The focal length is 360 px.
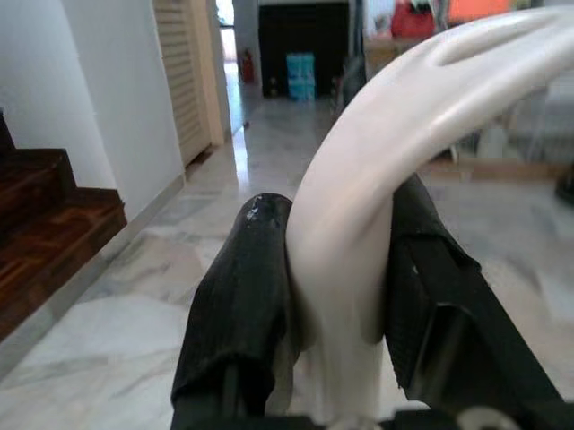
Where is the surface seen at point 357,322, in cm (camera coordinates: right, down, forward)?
(1.3, 2.1, 6.9)

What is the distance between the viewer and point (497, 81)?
0.243 feet

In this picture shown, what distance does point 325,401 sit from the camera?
8.0 centimetres

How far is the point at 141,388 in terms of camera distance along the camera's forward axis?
35.99 inches

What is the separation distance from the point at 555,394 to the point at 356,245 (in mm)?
56

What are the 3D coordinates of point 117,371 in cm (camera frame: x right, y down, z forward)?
(-44.8, 42.8, 95.5)

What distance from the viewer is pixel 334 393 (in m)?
0.080

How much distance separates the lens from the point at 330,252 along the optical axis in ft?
0.202

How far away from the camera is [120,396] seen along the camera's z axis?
898 mm

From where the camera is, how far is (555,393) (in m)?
0.075

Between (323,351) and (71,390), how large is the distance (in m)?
1.097

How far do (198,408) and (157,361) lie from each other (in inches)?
40.52

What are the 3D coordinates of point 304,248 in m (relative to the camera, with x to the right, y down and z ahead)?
(0.003, 0.007, 0.066)

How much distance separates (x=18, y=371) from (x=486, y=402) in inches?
48.43

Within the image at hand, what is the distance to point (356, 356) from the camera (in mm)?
76

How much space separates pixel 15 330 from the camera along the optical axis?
97.5cm

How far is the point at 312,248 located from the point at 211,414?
0.042 m

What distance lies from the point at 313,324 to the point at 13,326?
1.202 metres
